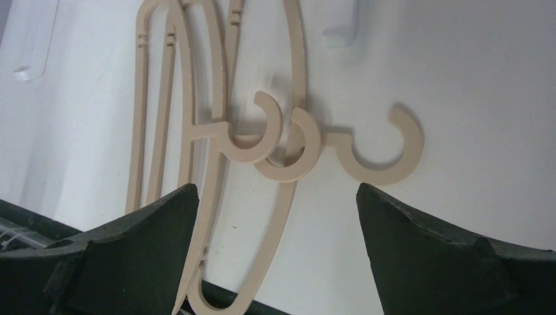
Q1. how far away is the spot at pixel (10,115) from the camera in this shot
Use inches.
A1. 19.7 in.

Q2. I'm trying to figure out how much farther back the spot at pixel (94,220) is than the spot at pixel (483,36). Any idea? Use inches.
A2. 5.8 in.

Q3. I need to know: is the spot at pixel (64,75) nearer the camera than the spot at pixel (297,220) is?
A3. Nope.

